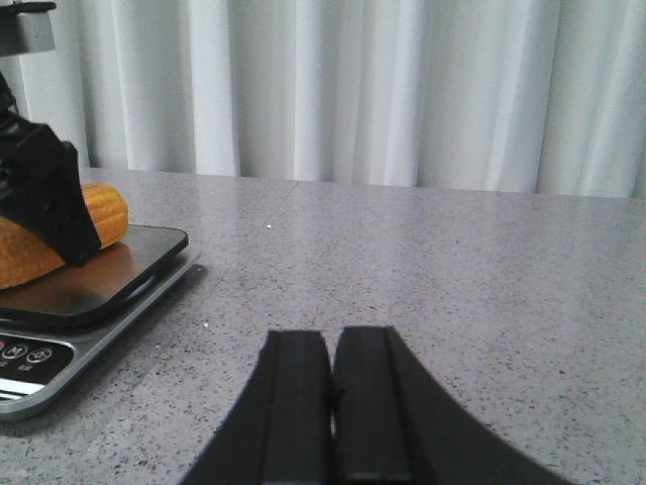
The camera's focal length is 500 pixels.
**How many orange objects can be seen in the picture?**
There is one orange object.

**Depth estimate for the spot @ (105,212), please. Give it in centimetres.**
35.4 centimetres

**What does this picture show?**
A black gripper reaches over an orange item on a dark tray atop a device with round buttons, on a speckled grey surface in front of a pleated white backdrop.

**What's the spatial distance between the spot @ (105,212) and the spot at (22,268)? Give it in centimetres.**
6.6 centimetres

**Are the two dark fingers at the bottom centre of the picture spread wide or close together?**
Close together

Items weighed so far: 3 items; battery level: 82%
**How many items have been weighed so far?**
3 items have been weighed so far.

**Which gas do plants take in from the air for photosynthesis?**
Plants take in carbon dioxide.

